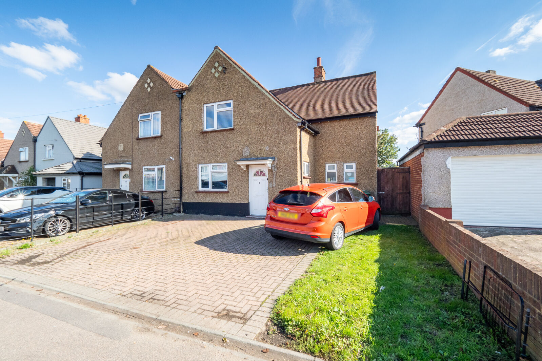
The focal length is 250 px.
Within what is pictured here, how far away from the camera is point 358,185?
11914 millimetres

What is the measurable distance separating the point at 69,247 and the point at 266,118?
815 centimetres

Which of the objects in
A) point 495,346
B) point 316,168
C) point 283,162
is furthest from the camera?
point 316,168

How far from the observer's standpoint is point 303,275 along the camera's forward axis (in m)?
4.47

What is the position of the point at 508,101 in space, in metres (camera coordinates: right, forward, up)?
(12.55, 12.95, 4.18)

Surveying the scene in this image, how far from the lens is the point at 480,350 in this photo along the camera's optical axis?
247 centimetres

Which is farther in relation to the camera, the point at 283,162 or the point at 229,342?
the point at 283,162

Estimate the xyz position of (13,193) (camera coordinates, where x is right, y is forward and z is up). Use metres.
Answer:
(-13.26, 12.63, -0.66)

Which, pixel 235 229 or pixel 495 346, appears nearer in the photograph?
pixel 495 346

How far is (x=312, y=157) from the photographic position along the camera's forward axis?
41.1ft

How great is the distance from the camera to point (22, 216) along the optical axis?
7375 millimetres

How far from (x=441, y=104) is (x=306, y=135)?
45.3 feet

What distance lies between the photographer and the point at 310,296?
11.7 ft

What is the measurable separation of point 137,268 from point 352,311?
4210 mm

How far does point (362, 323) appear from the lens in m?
2.91

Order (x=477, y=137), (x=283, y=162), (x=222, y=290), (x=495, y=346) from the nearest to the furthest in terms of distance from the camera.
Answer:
(x=495, y=346) < (x=222, y=290) < (x=477, y=137) < (x=283, y=162)

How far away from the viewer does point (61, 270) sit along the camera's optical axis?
16.3 feet

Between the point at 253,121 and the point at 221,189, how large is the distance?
359cm

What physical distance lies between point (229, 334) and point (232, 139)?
961cm

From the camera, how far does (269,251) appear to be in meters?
6.04

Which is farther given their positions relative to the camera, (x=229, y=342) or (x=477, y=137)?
(x=477, y=137)

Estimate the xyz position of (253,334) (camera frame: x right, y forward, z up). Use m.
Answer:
(-0.21, 2.84, -1.78)

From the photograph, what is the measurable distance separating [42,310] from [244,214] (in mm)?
8028
